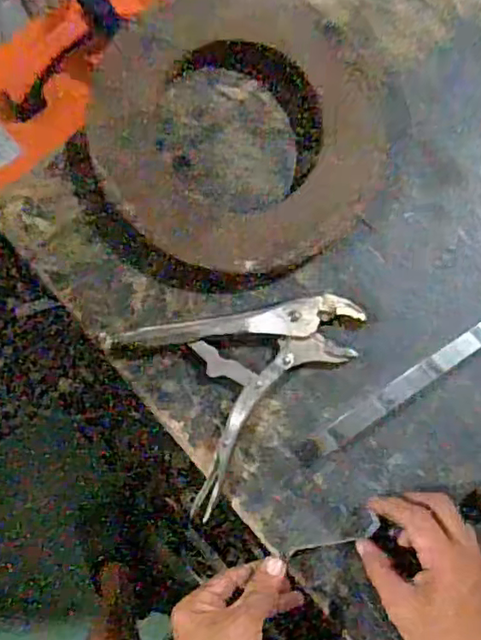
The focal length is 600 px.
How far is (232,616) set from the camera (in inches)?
16.50

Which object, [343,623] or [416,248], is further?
[416,248]

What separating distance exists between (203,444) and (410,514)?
0.18 m

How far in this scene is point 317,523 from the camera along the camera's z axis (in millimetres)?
492

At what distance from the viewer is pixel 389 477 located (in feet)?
1.67

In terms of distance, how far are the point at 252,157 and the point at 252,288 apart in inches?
4.50

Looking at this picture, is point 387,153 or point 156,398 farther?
point 387,153

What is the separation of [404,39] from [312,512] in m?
0.43

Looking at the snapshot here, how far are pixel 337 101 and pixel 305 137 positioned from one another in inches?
1.64

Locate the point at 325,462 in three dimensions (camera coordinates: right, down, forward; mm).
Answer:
(74, 124, 504)

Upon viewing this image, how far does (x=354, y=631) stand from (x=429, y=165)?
41.6 cm

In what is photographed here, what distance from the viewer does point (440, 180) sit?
57.5 cm

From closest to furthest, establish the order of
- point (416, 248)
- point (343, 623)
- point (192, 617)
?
point (192, 617), point (343, 623), point (416, 248)

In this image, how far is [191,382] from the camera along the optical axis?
1.674ft

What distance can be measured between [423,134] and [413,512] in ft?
1.10

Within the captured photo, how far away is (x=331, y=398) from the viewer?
0.51 metres

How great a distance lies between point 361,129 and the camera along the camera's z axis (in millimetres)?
563

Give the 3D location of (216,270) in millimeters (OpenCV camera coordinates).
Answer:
(-21, -38, 531)

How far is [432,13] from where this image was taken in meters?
0.60

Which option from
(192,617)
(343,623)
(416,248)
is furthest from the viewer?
(416,248)

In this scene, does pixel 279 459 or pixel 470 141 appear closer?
pixel 279 459

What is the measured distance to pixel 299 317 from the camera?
51.8 centimetres

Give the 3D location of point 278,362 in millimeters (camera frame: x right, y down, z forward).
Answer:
(32, 38, 506)
